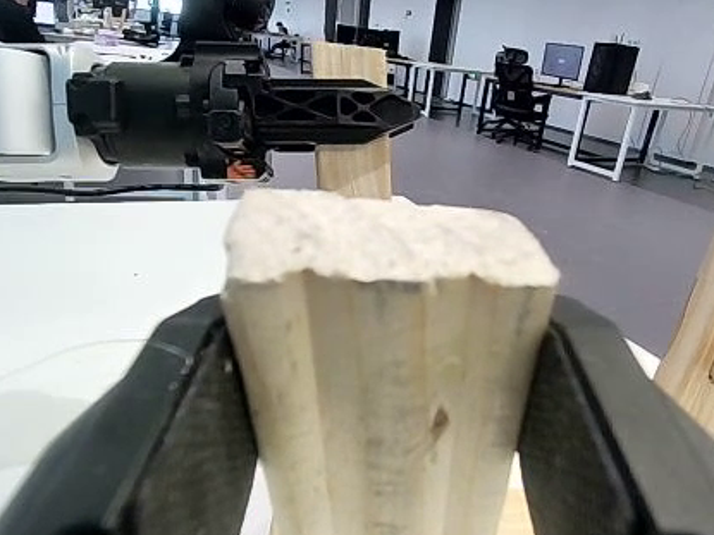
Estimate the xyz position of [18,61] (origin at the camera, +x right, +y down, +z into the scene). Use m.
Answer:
(-0.149, -0.092, 0.241)

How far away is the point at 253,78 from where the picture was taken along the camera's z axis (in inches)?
9.56

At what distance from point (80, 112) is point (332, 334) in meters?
0.222

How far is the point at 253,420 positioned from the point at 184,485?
0.75 inches

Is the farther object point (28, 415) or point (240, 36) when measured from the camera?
point (28, 415)

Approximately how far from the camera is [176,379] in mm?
64

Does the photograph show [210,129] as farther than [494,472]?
Yes

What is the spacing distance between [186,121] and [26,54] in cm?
7.4

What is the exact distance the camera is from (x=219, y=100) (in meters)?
0.240

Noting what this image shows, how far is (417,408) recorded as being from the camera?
7.6 centimetres

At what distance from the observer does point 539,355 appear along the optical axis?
73 millimetres

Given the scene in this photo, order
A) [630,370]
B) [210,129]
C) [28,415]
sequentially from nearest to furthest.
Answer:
1. [630,370]
2. [210,129]
3. [28,415]

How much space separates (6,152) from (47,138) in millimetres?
17

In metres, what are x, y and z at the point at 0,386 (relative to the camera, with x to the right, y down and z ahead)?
(-0.239, 0.080, 0.372)

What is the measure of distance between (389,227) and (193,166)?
8.09 inches

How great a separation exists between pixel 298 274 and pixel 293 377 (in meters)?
0.016

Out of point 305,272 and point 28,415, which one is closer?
point 305,272

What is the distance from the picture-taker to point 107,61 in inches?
10.57

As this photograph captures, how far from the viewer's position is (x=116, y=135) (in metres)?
0.249

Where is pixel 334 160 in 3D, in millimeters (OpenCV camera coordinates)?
(-11, -53, 261)

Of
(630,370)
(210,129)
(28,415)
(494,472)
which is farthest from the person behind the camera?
(28,415)

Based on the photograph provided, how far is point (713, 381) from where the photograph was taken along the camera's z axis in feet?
0.718

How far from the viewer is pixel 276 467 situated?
84 millimetres
